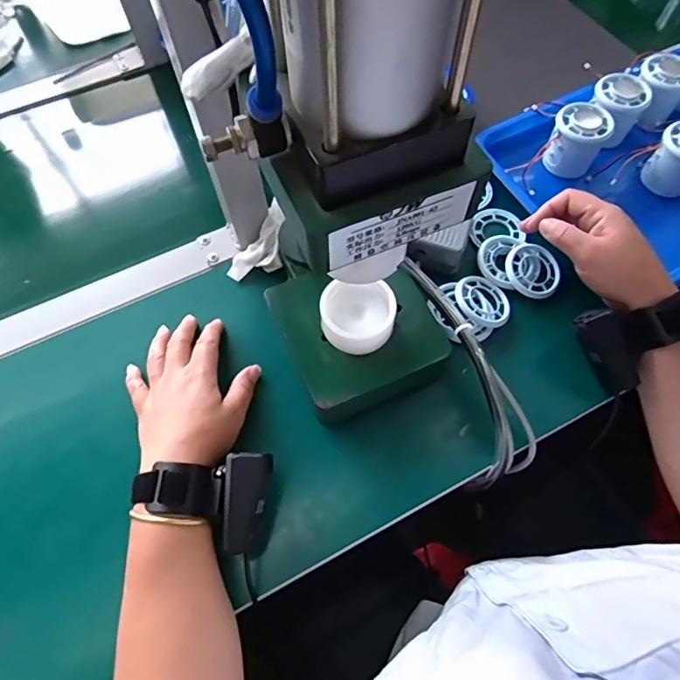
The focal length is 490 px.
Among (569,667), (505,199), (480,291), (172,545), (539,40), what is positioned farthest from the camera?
(539,40)

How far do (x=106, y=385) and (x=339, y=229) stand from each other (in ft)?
1.032

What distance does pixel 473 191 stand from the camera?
0.241m

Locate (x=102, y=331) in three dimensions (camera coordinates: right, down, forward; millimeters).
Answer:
(-225, -8, 468)

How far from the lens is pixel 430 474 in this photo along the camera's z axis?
0.440 m

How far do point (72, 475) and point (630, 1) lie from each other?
104.7 centimetres

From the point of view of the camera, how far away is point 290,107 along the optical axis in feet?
0.704

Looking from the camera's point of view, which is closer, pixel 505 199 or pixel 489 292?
pixel 489 292

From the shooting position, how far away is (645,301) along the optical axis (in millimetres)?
409

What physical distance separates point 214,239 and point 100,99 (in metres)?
0.411

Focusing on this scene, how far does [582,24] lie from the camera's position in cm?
68.1

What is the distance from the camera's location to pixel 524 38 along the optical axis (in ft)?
2.513

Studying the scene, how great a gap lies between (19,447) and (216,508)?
7.88 inches

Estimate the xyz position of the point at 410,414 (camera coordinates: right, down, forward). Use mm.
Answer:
(64, 68, 451)

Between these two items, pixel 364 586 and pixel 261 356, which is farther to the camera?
pixel 364 586

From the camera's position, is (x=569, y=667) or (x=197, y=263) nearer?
(x=569, y=667)

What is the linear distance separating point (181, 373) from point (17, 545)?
190mm

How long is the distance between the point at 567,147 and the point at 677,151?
10.5 cm

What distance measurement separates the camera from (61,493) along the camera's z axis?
16.12 inches

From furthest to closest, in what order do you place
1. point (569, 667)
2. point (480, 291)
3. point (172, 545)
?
point (480, 291) > point (172, 545) > point (569, 667)

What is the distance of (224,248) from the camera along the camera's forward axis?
1.675 ft

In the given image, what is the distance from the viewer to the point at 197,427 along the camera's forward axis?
14.50 inches

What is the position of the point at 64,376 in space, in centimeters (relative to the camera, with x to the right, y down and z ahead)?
(-24.9, 3.3, 44.5)
